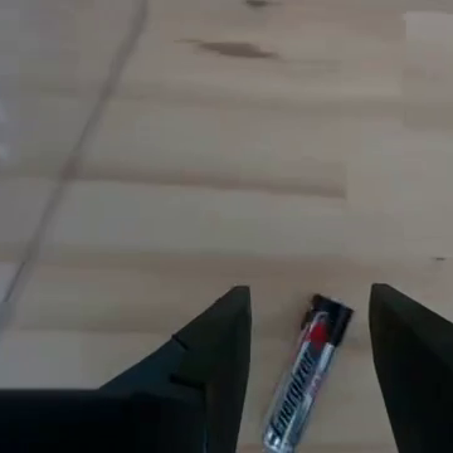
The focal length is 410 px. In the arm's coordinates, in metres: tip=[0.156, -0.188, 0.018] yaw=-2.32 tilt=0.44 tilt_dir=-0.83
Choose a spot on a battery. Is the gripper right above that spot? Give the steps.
Battery: at (326, 321)
Going straight down, the gripper lands at: (291, 290)
Gap right in the image: about 0.011 m
Gap up in the image: about -0.010 m
Image right, in the arm's axes = (cos(yaw), sin(yaw)) = (cos(-2.32), sin(-2.32)) = (-0.681, -0.732)
Image up, in the arm's axes = (-sin(yaw), cos(yaw)) = (0.732, -0.681)
Move = gap right * image right + gap up * image up = 0.011 * (-0.681, -0.732) + (-0.010) * (0.732, -0.681) = (-0.015, -0.001) m
Target = tip + move = (0.156, -0.188) + (-0.015, -0.001) = (0.141, -0.189) m
Length of the move = sqrt((-0.015)^2 + (-0.001)^2) = 0.015 m
Lined up (within 0.02 m)? 0.015 < 0.02, so yes
